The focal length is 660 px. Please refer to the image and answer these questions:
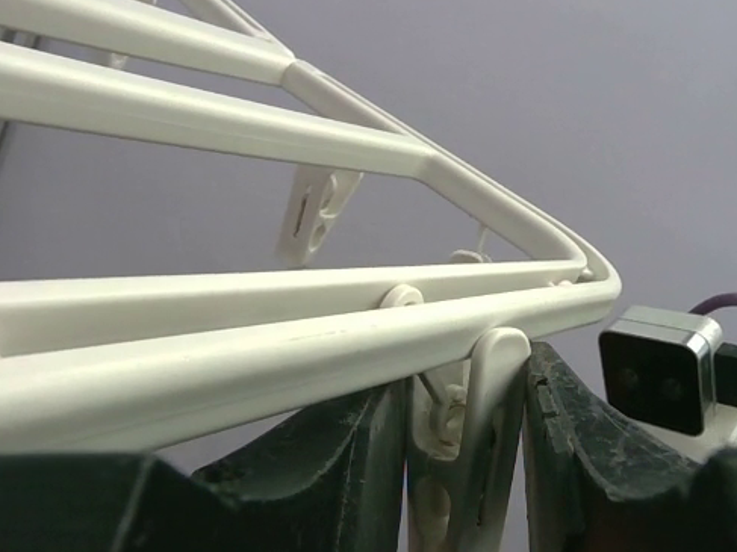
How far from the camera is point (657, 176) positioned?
1.952ft

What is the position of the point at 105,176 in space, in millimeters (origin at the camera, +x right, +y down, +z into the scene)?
(-243, -94, 660)

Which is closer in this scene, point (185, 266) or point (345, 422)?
point (345, 422)

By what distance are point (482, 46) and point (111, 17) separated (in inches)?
19.02

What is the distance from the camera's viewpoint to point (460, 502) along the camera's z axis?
0.409 ft

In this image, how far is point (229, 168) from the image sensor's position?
64.5cm

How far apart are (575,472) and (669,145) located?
1.938 feet

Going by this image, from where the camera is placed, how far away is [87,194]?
666mm

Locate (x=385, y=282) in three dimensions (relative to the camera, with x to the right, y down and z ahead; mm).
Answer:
(3, 1, 116)

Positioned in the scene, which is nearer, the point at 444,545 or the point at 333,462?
the point at 333,462

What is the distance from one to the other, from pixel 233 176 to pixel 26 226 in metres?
0.206

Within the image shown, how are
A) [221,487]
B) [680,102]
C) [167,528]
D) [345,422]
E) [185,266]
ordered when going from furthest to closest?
1. [185,266]
2. [680,102]
3. [345,422]
4. [221,487]
5. [167,528]

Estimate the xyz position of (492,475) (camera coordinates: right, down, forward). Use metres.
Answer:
(0.025, 0.039, 0.126)

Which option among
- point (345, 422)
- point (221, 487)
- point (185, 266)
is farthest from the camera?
point (185, 266)

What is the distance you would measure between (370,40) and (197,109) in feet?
1.611

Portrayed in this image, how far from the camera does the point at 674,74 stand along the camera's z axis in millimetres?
573

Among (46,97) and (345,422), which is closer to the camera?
(345,422)

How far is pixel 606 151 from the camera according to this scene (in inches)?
23.49

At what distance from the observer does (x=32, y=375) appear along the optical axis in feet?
0.220

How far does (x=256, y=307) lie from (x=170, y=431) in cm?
2.4

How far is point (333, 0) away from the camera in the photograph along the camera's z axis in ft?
1.962

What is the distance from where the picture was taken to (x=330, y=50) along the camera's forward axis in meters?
0.609

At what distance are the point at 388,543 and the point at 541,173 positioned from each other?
53.4 centimetres
